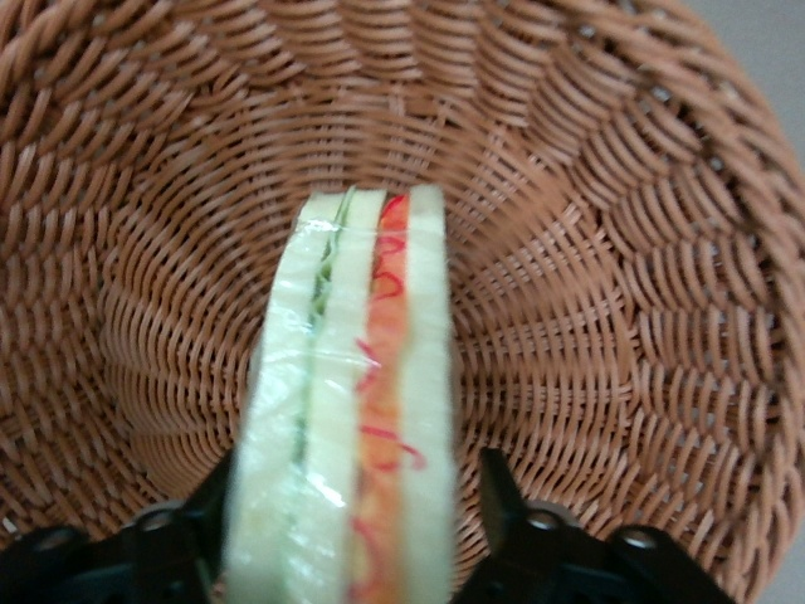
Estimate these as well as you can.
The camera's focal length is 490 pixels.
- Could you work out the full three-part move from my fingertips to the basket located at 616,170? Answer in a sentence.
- I can touch the basket located at 616,170 with my fingertips by moving 77 mm right, 96 mm up and 0 mm forward.
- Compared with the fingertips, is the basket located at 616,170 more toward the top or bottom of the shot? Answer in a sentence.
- The basket located at 616,170 is closer to the top edge than the fingertips.
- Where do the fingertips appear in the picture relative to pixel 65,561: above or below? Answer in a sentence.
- The fingertips appear above pixel 65,561 in the picture.
